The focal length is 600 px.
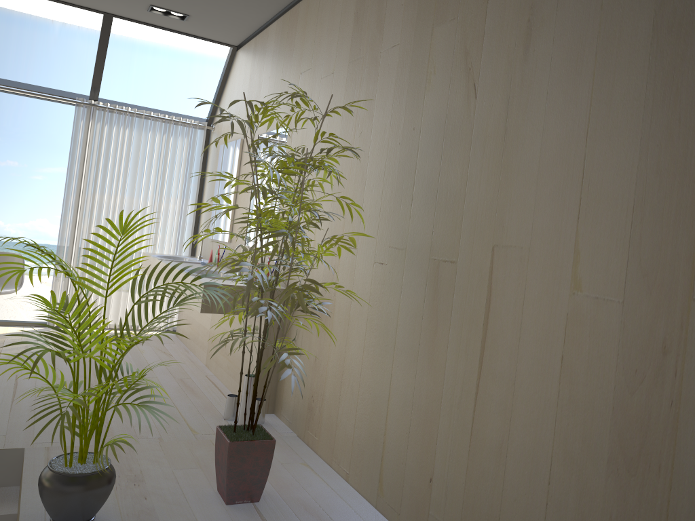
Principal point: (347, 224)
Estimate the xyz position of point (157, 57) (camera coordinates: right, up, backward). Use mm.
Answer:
(-4861, 4285, -15395)

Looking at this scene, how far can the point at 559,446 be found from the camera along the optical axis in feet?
5.73

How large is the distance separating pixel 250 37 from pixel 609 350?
4.32 m

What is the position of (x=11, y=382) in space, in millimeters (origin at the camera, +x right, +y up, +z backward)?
(-2077, -975, -3711)

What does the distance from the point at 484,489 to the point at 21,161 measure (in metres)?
15.0

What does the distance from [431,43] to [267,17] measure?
2407 millimetres

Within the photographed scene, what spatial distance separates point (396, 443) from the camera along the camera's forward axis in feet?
8.18

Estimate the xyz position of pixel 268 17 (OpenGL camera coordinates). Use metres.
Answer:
(-0.61, 1.60, -4.64)

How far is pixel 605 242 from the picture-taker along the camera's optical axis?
5.53 feet

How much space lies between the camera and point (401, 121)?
109 inches

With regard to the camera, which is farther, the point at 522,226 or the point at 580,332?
the point at 522,226

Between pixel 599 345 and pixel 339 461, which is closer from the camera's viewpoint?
pixel 599 345

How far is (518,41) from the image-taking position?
211cm

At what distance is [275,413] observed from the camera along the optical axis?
12.1 ft

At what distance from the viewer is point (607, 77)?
1748 millimetres

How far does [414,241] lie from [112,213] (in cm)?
394

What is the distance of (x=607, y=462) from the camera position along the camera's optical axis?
1598mm

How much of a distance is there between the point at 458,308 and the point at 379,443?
79cm

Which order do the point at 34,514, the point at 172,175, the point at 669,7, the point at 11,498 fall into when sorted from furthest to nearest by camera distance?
the point at 172,175
the point at 11,498
the point at 34,514
the point at 669,7

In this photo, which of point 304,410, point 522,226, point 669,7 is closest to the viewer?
point 669,7

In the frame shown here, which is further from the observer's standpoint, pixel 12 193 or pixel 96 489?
pixel 12 193

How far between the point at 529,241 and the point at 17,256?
185 cm

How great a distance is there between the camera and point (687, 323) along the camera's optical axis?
57.1 inches
